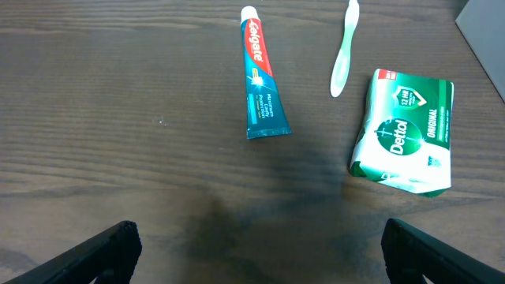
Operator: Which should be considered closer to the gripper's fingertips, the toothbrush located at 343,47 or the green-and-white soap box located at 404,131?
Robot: green-and-white soap box
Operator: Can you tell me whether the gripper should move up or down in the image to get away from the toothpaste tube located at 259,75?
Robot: down
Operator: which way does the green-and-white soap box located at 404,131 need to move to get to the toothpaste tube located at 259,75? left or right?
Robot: left
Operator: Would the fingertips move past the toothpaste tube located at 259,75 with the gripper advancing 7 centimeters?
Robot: No
